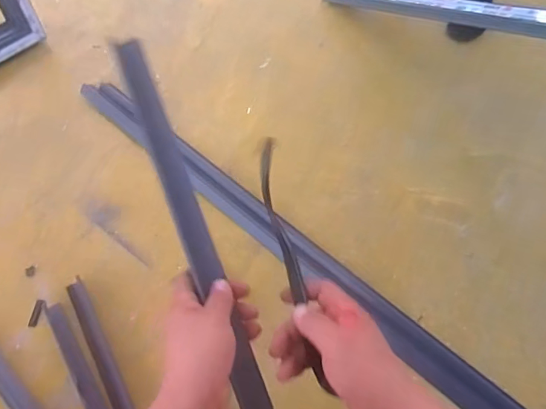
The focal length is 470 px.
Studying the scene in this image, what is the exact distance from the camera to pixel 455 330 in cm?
90.5

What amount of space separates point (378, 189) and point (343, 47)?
467 mm

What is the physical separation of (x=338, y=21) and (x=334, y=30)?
0.163 feet

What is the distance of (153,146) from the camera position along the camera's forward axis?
47.8cm

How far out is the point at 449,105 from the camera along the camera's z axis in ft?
4.047

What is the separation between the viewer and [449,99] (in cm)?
125.0

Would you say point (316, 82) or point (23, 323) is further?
point (316, 82)

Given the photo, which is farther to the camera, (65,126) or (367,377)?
(65,126)

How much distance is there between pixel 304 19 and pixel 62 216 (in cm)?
86.3

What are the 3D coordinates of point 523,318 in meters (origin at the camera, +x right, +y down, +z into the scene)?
(0.469, 0.215, 0.920)

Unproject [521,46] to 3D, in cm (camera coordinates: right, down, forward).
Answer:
(70.4, -45.2, 138.3)

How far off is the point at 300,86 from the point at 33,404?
867 mm

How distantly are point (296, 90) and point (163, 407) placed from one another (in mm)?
887

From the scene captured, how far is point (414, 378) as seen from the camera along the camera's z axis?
0.828 meters

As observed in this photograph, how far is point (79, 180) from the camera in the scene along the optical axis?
1.000m

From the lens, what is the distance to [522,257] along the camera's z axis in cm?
99.1

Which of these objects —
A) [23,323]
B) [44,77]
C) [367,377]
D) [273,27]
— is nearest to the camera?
[367,377]

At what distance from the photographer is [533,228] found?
1034mm

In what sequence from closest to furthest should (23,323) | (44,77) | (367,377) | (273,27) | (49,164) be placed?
(367,377) → (23,323) → (49,164) → (44,77) → (273,27)

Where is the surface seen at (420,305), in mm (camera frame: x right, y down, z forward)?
(281, 194, 925)

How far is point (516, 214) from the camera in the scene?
3.454 ft

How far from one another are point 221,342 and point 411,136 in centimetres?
86.8

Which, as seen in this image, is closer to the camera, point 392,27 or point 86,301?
point 86,301
